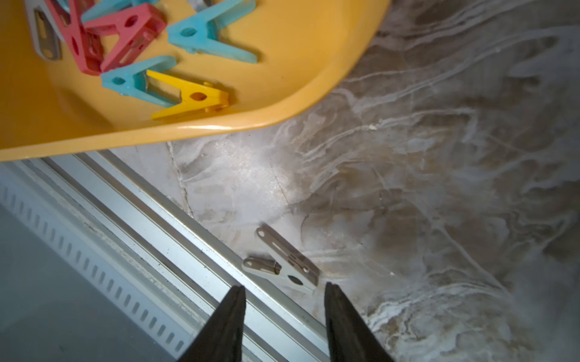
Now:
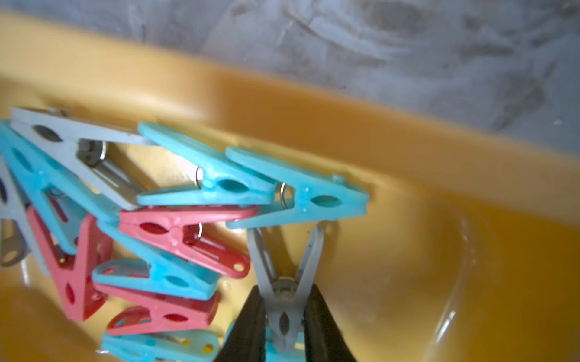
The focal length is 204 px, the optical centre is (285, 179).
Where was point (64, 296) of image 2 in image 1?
[72, 51]
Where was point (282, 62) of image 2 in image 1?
out of view
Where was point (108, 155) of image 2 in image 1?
out of view
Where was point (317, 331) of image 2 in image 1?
on the gripper
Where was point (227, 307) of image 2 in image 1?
[173, 26]
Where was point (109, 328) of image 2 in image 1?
[102, 69]
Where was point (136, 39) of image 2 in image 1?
out of view
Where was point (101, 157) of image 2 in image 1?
out of view
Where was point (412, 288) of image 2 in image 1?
out of view
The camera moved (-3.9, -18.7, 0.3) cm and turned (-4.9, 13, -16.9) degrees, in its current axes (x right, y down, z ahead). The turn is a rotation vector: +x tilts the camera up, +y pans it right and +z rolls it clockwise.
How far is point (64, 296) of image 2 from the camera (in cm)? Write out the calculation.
In image 1: (72, 51)
Lens distortion: small, but non-square pixels can throw off triangulation
Depth: about 9.4 cm
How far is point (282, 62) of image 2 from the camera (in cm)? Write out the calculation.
In image 1: out of view, so can't triangulate
Depth: about 7.8 cm
